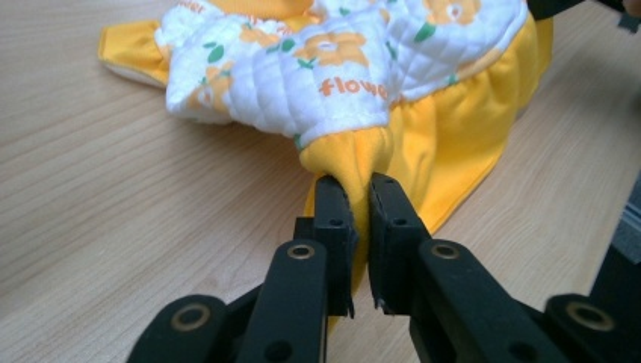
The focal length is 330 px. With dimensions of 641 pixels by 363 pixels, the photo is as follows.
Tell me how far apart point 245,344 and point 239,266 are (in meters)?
0.104

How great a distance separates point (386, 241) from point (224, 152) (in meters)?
0.130

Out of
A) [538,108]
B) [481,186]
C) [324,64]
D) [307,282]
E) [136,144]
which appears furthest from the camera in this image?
[538,108]

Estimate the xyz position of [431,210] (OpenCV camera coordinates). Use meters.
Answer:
(0.060, 0.016, 0.178)

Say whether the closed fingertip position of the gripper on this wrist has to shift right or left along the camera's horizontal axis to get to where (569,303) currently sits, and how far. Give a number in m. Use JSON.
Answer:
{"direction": "right", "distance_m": 0.036}

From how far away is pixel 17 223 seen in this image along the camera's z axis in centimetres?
14.4

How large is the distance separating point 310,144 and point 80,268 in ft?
0.374

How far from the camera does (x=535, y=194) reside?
20.4 cm

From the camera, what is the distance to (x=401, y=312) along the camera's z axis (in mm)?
83

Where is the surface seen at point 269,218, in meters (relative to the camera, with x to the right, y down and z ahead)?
(-0.026, 0.018, 0.166)

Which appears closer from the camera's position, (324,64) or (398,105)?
(324,64)

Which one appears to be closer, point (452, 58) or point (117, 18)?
point (452, 58)

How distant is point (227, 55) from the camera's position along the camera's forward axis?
0.184 m

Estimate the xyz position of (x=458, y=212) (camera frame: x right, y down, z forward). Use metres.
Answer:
(0.079, 0.017, 0.187)

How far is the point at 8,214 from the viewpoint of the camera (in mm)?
146

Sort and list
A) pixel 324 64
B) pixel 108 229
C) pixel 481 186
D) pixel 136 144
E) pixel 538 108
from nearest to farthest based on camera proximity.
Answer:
pixel 324 64 → pixel 108 229 → pixel 136 144 → pixel 481 186 → pixel 538 108

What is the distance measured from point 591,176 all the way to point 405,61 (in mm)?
165

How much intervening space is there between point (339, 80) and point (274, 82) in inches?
1.39

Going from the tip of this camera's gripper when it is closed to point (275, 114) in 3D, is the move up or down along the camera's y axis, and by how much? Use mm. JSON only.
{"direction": "up", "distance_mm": 33}

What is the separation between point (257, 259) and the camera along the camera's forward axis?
0.153 meters

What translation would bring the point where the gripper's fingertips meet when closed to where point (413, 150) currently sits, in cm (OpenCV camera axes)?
(3.6, -2.3, 4.9)

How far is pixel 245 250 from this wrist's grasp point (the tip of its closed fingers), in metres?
0.066

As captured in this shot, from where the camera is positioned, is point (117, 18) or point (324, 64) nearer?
point (324, 64)

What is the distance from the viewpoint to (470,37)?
16.1 cm

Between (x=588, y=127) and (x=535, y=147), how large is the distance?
0.202 ft

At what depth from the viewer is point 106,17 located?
0.230 metres

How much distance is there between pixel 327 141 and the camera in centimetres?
10.4
